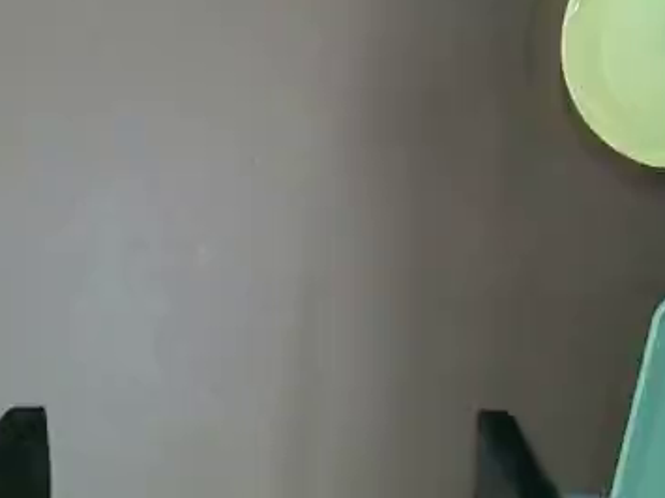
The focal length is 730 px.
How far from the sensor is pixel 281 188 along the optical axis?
1.791ft

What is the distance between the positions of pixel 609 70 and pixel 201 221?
0.326m

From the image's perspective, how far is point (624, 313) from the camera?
22.77 inches

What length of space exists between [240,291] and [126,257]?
9.1 centimetres

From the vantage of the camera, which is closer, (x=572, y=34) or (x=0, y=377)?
(x=572, y=34)

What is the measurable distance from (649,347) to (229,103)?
373 millimetres

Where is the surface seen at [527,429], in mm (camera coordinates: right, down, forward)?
(153, 141, 592)

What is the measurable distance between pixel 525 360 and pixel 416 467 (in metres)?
0.120

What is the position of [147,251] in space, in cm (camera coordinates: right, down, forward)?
(-14.1, 0.2, 55.0)

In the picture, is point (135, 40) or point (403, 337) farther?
point (403, 337)

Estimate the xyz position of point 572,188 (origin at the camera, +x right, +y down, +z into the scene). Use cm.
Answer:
(18.2, -4.7, 55.8)

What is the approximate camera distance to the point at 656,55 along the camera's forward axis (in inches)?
21.23

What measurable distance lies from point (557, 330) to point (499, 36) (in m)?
0.231

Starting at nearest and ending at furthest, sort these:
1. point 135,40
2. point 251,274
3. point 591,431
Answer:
point 135,40, point 251,274, point 591,431

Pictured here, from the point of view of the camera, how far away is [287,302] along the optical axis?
1.847 ft

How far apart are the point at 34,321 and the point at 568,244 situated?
16.31 inches

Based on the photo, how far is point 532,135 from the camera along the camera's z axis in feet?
1.799

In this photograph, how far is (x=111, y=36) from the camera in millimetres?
518

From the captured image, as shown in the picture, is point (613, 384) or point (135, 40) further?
point (613, 384)

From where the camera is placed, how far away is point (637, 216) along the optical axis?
22.22 inches

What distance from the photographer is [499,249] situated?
56.4 centimetres

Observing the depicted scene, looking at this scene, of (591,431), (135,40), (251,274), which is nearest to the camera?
(135,40)

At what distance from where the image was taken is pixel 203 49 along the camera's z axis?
20.60 inches
